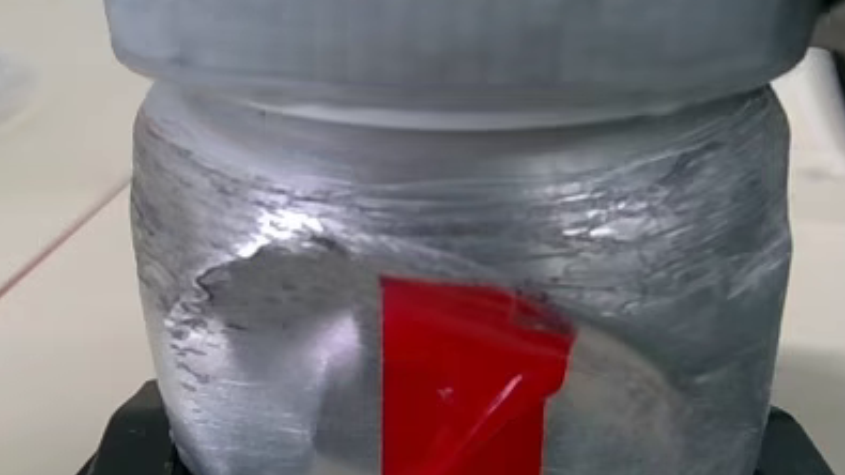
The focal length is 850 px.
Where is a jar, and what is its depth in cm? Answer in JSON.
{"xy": [458, 431], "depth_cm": 5.6}
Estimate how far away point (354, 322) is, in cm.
5.6
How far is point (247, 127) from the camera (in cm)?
5.6
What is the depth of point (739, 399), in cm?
6.0
